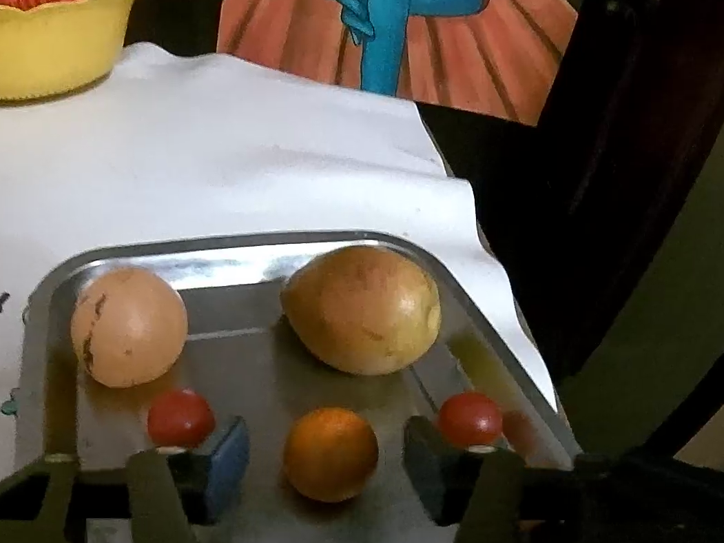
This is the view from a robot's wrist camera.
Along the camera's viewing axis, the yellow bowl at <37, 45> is 0.331 meters out.
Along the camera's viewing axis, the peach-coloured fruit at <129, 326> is 0.177 meters out.
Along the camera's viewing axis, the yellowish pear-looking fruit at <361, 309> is 0.188 meters out.
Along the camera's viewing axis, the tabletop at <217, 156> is 0.357 meters out.
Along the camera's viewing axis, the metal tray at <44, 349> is 0.183 meters out.
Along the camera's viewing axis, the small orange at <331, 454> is 0.162 meters out.
